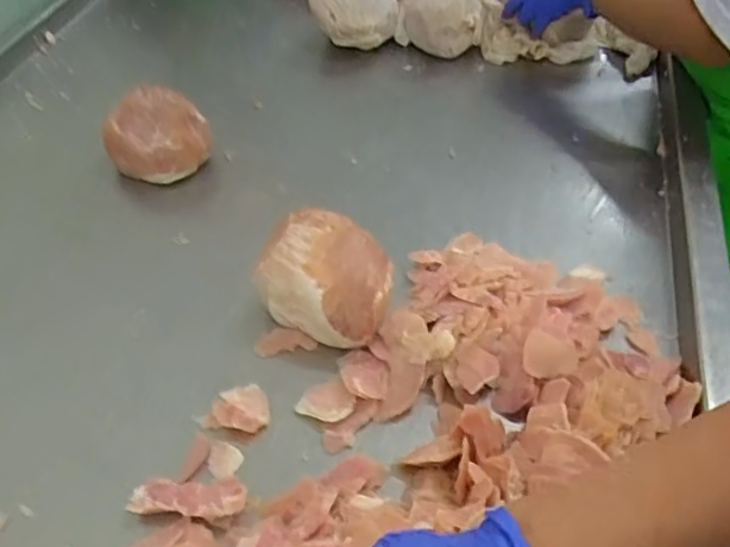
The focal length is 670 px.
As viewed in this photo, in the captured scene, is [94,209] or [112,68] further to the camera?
[112,68]

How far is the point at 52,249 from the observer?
0.80m

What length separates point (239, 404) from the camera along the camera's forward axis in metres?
0.63

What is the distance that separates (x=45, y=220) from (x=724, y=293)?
0.76 metres

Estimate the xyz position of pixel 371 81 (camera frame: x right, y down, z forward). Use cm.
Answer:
(1.0, -30.0, 105.0)

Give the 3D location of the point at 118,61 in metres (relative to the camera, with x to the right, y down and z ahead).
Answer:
(-0.416, -0.358, 1.131)

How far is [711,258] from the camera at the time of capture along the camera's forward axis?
0.66m

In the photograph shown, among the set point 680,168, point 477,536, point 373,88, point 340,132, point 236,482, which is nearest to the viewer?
point 477,536

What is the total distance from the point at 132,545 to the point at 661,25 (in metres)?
0.79

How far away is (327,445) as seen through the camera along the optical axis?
1.983ft

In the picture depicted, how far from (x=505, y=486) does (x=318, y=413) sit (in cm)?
18.5

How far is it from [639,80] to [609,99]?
0.05 meters

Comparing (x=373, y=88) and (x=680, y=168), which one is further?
(x=373, y=88)

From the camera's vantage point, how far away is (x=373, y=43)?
1.12m

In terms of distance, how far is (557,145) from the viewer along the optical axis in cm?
88.4

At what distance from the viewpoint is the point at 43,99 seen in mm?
1028

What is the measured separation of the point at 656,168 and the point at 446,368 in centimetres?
42.1

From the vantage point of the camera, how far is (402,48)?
44.14 inches

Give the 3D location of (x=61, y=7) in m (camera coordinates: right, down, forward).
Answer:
(-0.580, -0.507, 1.281)

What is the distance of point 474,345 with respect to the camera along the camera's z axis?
61.4cm

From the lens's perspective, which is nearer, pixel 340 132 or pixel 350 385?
pixel 350 385

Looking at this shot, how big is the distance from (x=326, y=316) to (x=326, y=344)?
0.124ft

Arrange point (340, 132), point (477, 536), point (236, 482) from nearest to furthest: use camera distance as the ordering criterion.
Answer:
1. point (477, 536)
2. point (236, 482)
3. point (340, 132)
